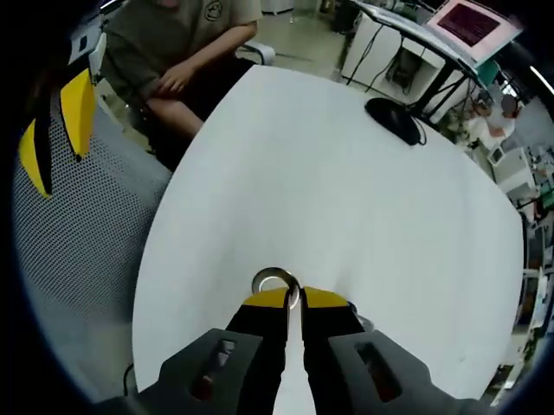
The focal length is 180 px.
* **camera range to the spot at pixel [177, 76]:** 0.32 m
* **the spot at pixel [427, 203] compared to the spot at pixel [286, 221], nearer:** the spot at pixel [286, 221]
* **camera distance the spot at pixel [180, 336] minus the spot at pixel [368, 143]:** -0.10 m
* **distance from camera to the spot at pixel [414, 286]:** 0.19 m
